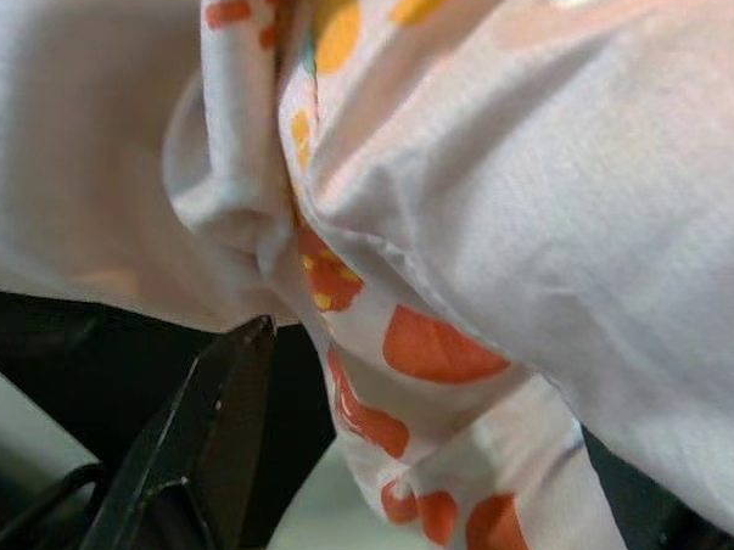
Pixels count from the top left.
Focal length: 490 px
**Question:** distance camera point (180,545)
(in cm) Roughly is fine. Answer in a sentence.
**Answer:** It's 8 cm away.

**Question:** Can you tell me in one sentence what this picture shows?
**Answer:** A close-up of pale fabric with orange and yellow printed shapes, hanging in folds beside a dark, pointed gripper finger.

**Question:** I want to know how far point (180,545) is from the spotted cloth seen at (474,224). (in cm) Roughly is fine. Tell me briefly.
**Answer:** ~7 cm

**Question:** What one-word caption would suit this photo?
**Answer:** Fabric

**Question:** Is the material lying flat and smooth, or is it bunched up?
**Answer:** Bunched up in folds

